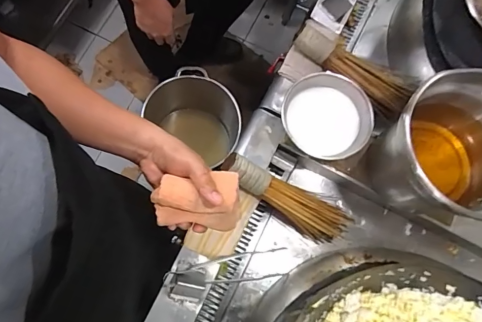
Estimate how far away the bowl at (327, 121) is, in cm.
71.4
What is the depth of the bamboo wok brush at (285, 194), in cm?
71.1
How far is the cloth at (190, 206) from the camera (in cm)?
45.7
